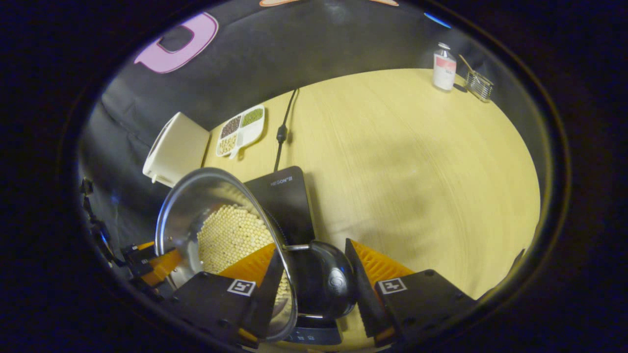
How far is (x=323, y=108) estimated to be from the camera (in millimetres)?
322

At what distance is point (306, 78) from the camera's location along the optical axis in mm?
365

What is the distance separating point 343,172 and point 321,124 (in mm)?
132

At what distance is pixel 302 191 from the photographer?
0.187 metres

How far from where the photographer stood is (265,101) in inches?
16.26

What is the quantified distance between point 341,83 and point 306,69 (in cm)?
10.7

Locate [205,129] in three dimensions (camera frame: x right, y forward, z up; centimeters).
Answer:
(-38.4, 42.7, 20.3)

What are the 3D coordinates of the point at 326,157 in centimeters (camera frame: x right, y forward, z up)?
(1.9, 26.1, 4.4)

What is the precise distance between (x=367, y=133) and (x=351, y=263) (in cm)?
23.7

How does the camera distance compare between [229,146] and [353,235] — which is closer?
[353,235]

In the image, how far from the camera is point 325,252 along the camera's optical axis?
0.333ft

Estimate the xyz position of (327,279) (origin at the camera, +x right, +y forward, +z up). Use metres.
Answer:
(0.008, 0.086, -0.076)

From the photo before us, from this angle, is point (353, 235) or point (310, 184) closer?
point (353, 235)

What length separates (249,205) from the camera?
17.2cm

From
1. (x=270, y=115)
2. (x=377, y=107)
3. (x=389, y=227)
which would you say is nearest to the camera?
(x=389, y=227)

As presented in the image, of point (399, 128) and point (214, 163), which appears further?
point (214, 163)

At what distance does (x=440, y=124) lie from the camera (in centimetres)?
21.9

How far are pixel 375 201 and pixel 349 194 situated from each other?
3.9 centimetres

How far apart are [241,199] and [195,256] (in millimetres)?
163

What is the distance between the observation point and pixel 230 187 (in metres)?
0.159

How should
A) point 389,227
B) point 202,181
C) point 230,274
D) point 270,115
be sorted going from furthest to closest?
point 270,115, point 389,227, point 202,181, point 230,274

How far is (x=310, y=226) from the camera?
6.55 inches

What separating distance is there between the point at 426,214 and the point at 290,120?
336mm
